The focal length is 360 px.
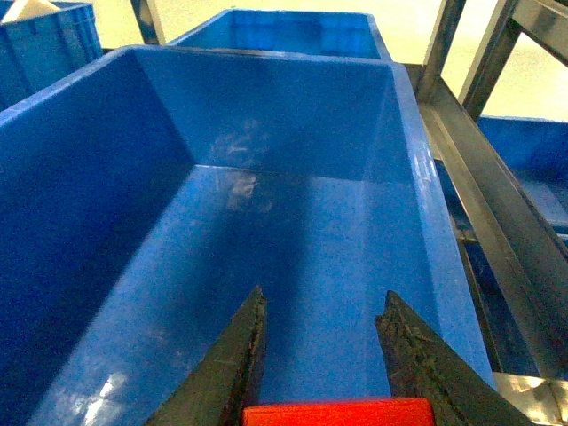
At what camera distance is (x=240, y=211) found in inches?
18.63

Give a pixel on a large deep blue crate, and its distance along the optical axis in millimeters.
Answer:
(267, 240), 435 millimeters

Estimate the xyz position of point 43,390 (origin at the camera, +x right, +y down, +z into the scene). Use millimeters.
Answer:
(-204, 138, 292)

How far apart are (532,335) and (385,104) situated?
0.293m

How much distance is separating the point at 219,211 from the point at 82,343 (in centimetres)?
21.7

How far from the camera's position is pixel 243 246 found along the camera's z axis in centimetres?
42.7

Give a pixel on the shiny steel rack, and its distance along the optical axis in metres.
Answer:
(484,209), 0.514 metres

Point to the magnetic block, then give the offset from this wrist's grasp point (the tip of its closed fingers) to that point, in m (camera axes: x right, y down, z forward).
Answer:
(337, 413), offset (0.000, 0.014, -0.032)

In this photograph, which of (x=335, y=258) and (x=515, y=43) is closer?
(x=335, y=258)

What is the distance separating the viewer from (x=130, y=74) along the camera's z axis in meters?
0.439

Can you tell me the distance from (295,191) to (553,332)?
0.336 m

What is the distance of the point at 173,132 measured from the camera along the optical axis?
516 millimetres

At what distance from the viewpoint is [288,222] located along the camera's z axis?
0.460m

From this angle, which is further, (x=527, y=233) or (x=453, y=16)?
(x=453, y=16)

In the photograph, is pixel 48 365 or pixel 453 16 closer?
pixel 48 365

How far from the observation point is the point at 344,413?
0.227 feet

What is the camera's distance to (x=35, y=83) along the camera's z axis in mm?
673

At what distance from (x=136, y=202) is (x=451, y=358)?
1.565ft

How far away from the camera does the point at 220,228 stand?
449 millimetres

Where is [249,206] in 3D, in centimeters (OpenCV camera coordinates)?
(-5.6, -2.2, 48.1)
